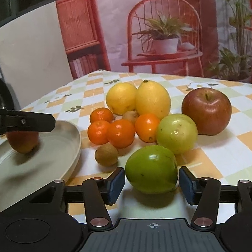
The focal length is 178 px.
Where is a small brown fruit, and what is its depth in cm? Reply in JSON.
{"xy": [107, 154], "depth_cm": 19.1}
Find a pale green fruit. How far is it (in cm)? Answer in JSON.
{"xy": [176, 134], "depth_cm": 18.3}
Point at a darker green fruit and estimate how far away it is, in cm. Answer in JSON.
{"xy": [152, 169], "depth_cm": 13.0}
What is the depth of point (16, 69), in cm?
94.6
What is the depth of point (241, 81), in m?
1.042
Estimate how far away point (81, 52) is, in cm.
77.2
